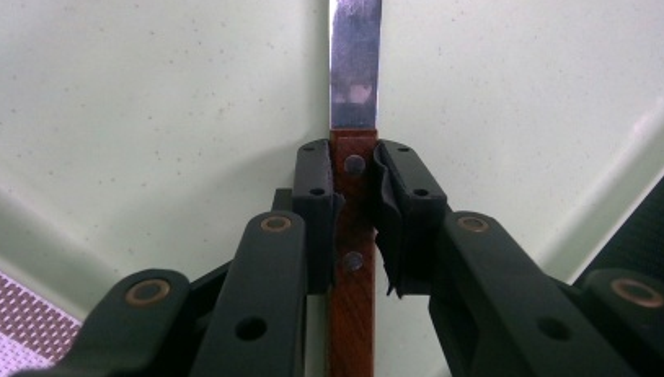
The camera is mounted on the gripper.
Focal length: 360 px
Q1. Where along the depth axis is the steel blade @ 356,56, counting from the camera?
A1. 9.6 cm

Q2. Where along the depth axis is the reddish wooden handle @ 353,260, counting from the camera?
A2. 9.9 cm

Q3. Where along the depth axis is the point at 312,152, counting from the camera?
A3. 9.5 cm

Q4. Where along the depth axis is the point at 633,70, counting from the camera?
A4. 14.4 cm

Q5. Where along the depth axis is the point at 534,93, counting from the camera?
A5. 13.0 cm

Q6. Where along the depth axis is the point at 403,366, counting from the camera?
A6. 13.1 cm

